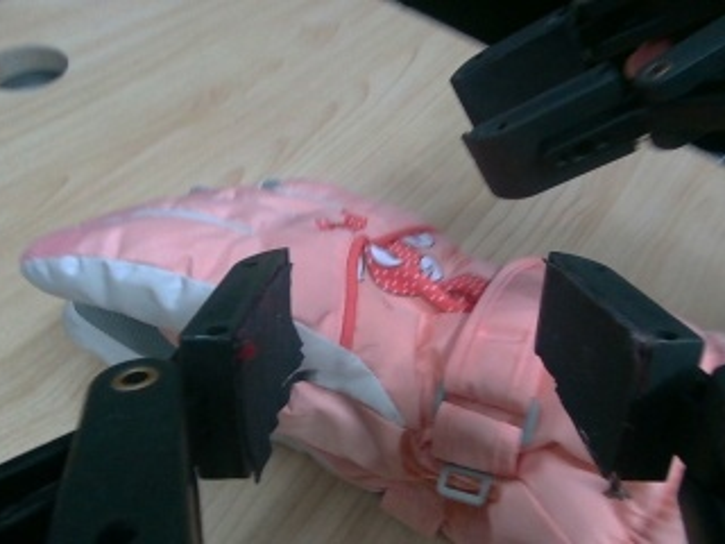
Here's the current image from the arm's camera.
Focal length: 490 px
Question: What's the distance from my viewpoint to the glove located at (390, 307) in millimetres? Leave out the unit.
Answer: 141

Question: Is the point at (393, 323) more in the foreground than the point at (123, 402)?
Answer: No.

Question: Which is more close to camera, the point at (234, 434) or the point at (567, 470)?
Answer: point at (234, 434)

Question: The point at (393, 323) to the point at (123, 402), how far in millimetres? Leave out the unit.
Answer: 84

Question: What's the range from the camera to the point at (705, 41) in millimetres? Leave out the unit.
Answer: 106

